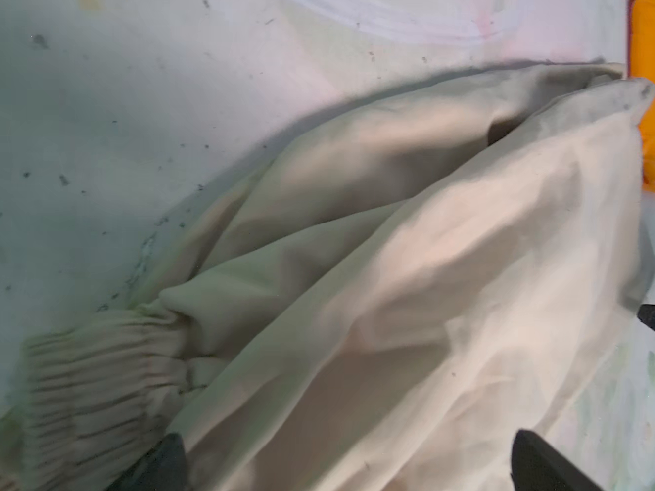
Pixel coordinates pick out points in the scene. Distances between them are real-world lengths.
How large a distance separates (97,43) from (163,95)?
0.02 m

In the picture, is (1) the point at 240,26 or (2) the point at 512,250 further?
(2) the point at 512,250

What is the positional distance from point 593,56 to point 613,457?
43.5cm

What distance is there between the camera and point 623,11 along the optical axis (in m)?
0.37

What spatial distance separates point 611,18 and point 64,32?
1.622 feet

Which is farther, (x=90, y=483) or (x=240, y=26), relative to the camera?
(x=240, y=26)

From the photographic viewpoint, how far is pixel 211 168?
0.15 meters

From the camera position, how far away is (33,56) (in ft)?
0.39

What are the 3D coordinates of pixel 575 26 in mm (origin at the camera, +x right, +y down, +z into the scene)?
(240, -198, 312)

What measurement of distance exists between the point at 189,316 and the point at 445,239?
11.6cm

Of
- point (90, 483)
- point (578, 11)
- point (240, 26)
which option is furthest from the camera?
point (578, 11)

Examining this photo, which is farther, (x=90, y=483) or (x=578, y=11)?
(x=578, y=11)

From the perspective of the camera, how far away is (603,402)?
0.36 meters

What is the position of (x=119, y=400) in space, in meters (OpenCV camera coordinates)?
(-0.066, 0.046, 0.111)

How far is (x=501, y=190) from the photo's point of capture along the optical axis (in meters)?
0.17

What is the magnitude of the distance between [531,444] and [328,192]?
0.397ft

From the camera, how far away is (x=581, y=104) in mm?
218

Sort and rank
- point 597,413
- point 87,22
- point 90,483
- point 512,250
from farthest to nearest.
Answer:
point 597,413 > point 512,250 > point 87,22 > point 90,483

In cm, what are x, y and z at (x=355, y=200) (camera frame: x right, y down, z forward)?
(1.5, -2.1, 17.0)

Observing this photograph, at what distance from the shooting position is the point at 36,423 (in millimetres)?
98

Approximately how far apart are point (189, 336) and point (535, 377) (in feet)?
0.67

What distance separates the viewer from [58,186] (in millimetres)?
122

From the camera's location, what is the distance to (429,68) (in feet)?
0.69
